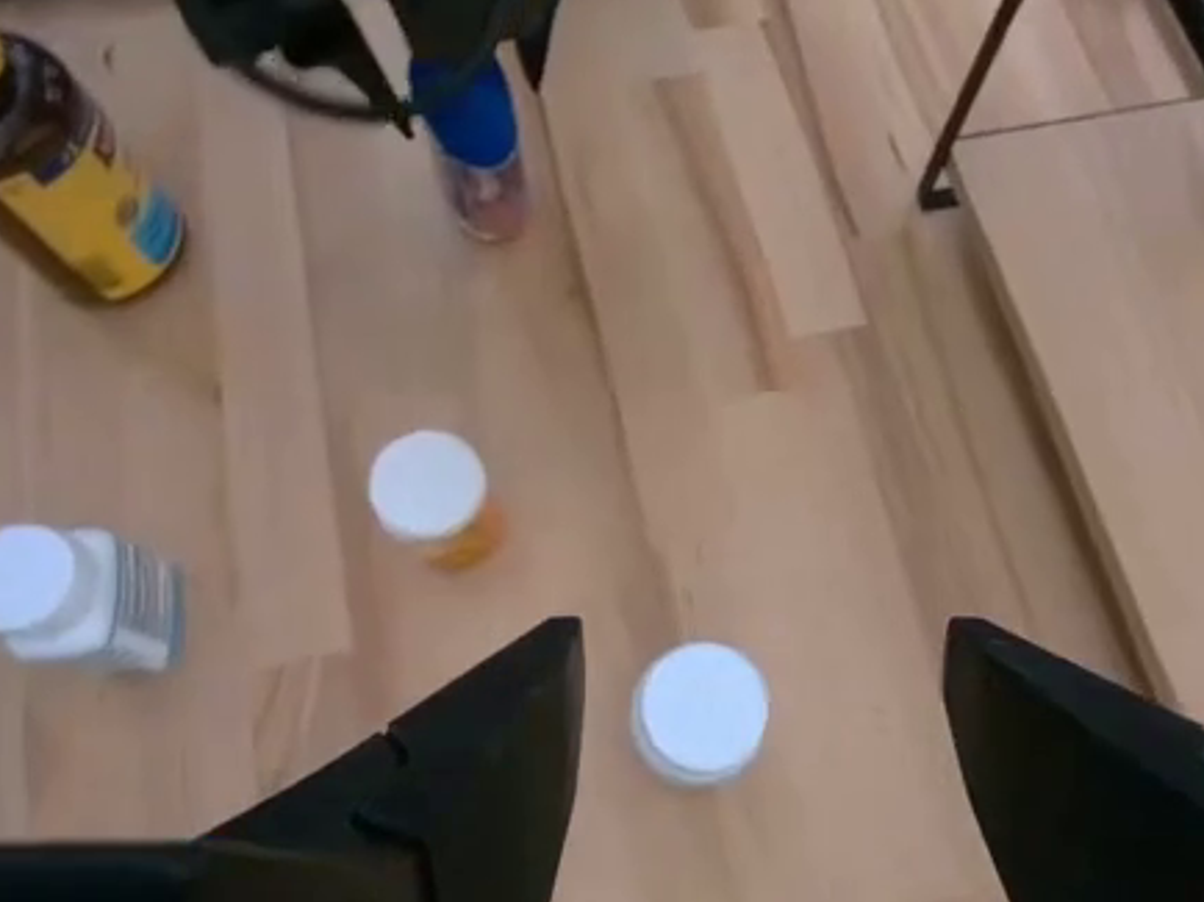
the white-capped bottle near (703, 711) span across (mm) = 46
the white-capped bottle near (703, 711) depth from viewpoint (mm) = 304
